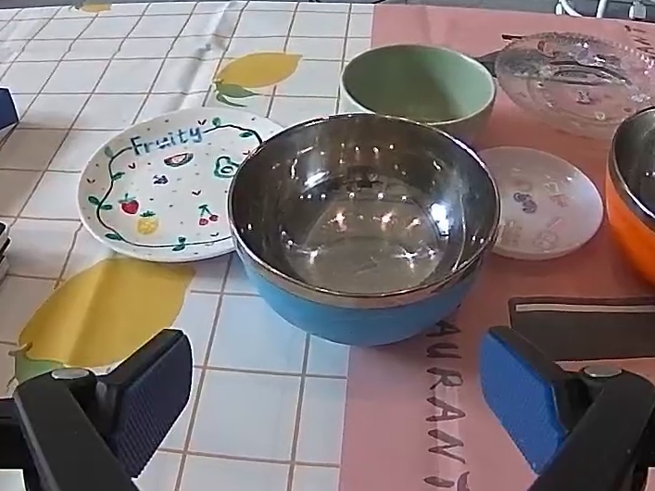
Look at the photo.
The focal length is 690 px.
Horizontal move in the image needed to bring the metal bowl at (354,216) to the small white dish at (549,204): right.
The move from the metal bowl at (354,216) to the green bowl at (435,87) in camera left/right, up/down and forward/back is 58 millimeters to the right, 80 millimeters up and 113 millimeters forward.
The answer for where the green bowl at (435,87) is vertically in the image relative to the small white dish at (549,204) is up.
